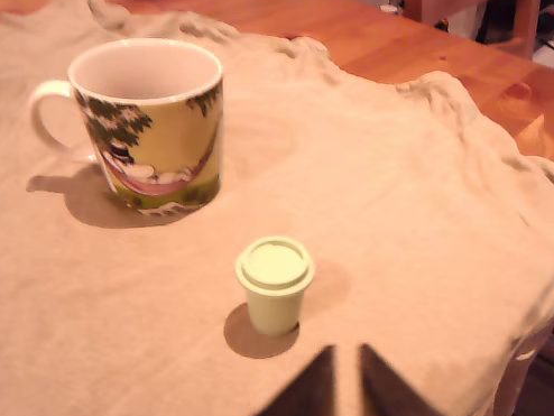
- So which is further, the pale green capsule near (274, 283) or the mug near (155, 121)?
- the mug
